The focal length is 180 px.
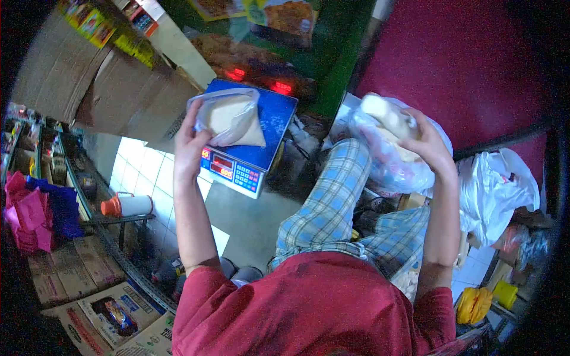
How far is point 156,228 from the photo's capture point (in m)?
0.926

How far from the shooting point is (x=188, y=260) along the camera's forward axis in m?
0.303

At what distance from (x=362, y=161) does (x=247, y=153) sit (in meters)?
0.297

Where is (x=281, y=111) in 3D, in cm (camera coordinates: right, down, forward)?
(0.7, -17.0, 48.6)

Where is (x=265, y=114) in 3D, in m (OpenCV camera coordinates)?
(-0.037, -0.162, 0.488)

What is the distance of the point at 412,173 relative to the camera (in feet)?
1.562

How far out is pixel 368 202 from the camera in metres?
0.771

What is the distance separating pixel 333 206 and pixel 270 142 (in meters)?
0.232

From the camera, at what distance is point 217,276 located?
0.822 ft

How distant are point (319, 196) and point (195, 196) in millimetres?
278

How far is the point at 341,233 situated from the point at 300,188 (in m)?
0.448

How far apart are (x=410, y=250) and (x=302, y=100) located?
2.080 feet

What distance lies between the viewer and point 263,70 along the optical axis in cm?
59.7

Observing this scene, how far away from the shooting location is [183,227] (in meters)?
0.298

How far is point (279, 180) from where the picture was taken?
0.849 m

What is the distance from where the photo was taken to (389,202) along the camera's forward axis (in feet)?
2.441

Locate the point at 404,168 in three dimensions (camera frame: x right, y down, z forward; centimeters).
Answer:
(40.9, -1.5, 48.9)
